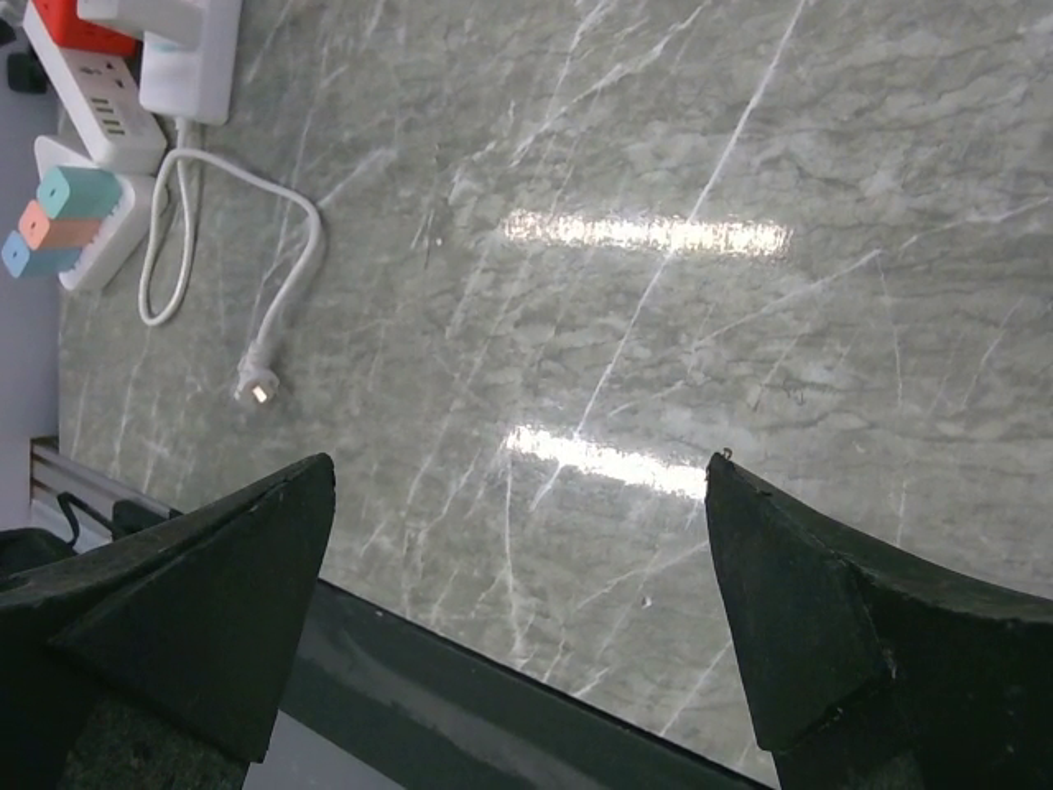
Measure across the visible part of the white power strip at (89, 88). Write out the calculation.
Real size ≈ 5.9 cm
Opposite edges: (63, 102), (128, 69)
Size in the image = √((128 − 63)² + (102 − 69)²) = 73 px
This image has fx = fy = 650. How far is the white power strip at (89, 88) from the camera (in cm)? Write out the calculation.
Distance from the camera = focal length × real size ÷ size in the image = 650 × 5.9 ÷ 73 = 52.5 cm
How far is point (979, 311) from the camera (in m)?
0.262
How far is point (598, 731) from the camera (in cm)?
36.9
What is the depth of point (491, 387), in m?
0.392
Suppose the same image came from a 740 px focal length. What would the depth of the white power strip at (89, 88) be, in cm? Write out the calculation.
Distance from the camera = focal length × real size ÷ size in the image = 740 × 5.9 ÷ 73 = 59.8 cm
